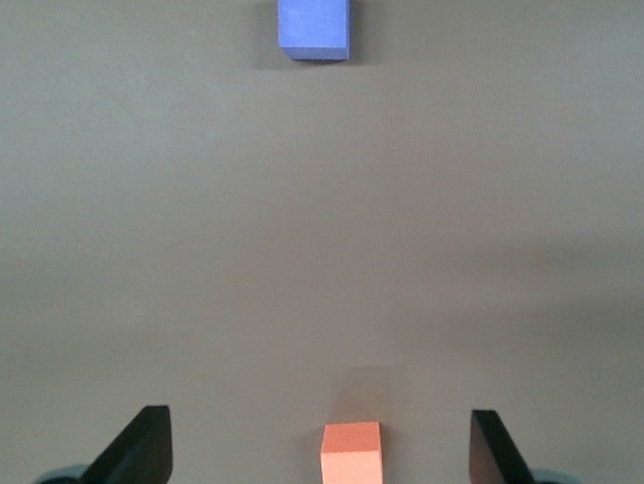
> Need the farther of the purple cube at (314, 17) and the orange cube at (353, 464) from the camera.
The orange cube.
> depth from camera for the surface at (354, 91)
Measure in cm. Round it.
About 51 cm.
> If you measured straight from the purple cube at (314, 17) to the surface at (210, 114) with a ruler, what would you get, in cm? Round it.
About 15 cm.
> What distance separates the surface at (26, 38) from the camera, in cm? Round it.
About 53 cm.
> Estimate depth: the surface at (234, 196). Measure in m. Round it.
About 0.54 m.
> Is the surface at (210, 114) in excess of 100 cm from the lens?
No.
